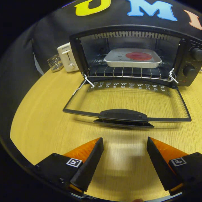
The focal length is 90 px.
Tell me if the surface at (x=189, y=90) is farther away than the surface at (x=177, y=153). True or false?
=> true
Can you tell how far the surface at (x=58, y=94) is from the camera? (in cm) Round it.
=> 30 cm
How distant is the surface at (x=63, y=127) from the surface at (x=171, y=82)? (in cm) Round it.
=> 31 cm
